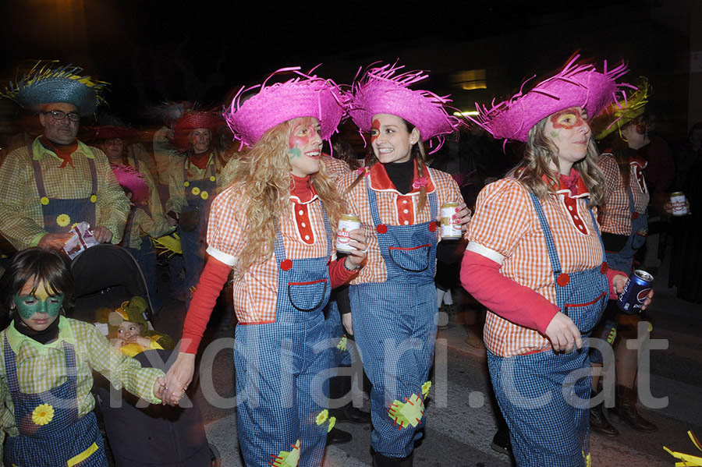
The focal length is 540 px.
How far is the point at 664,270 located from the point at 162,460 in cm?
924

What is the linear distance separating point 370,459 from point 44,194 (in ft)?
10.1

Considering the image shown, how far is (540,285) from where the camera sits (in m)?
2.32

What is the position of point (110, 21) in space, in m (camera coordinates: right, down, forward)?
(-8.27, -7.29, 18.62)

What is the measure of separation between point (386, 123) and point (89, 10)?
59.1 feet

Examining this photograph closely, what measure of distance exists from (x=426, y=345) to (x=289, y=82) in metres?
1.78

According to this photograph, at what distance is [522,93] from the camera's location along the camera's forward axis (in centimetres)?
268

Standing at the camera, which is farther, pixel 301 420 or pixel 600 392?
pixel 600 392

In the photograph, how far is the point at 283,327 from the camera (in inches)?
101

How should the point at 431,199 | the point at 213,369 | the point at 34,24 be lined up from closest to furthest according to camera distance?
the point at 431,199
the point at 213,369
the point at 34,24

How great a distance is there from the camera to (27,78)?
413 cm

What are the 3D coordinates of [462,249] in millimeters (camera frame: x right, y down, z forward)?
(715, 100, 3461)

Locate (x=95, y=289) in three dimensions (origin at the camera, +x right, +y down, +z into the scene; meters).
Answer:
(-1.57, 0.35, 3.34)

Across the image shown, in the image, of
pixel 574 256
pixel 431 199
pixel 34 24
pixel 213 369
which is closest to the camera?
pixel 574 256

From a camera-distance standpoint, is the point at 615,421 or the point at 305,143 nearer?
the point at 305,143

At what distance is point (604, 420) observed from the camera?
4.20 metres

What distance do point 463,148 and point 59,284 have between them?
8.35m

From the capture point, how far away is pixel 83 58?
488 inches

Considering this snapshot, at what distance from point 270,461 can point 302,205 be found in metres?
1.25

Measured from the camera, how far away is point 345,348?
163 inches

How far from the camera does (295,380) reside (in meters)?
2.61

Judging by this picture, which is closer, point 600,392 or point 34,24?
point 600,392

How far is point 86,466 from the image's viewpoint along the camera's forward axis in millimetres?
2814
